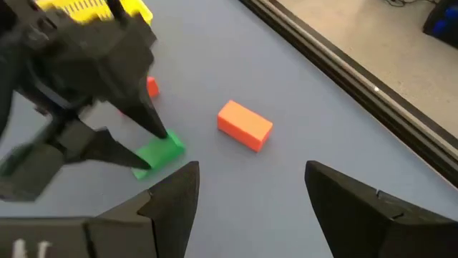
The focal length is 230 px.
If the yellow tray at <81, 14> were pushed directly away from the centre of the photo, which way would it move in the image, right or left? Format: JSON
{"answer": "left"}
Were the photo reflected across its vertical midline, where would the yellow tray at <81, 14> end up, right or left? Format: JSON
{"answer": "right"}
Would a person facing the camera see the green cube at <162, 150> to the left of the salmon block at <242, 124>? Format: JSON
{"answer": "no"}
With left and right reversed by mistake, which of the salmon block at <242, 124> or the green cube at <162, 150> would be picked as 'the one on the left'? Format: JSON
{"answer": "the salmon block"}
